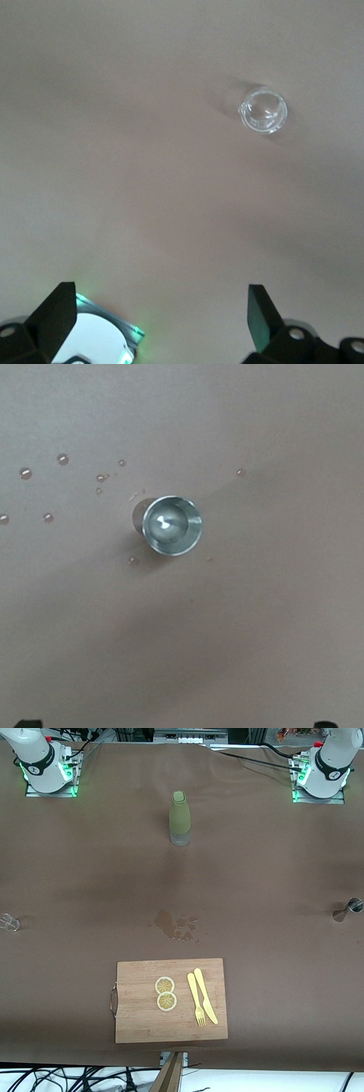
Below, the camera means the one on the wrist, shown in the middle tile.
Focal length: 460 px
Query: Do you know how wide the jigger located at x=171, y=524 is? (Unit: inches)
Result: Roughly 2 in.
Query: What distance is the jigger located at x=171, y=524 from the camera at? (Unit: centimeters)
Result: Maybe 37 cm.
